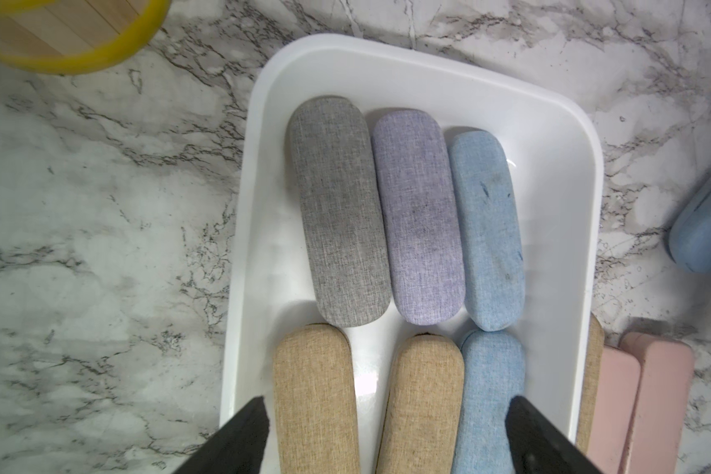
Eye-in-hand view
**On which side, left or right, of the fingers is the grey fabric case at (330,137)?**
With the gripper as reference, the grey fabric case at (330,137) sits to the left.

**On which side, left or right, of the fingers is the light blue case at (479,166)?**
With the gripper as reference, the light blue case at (479,166) sits to the right.

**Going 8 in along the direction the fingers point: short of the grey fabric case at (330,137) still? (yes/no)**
No.

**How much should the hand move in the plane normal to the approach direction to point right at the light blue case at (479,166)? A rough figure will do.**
The in-plane displacement from the gripper axis to the light blue case at (479,166) amounts to 8 cm to the right and 5 cm up.

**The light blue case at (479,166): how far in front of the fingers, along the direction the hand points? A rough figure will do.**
The fingertips would draw level with the light blue case at (479,166) after a forward move of 16 cm.

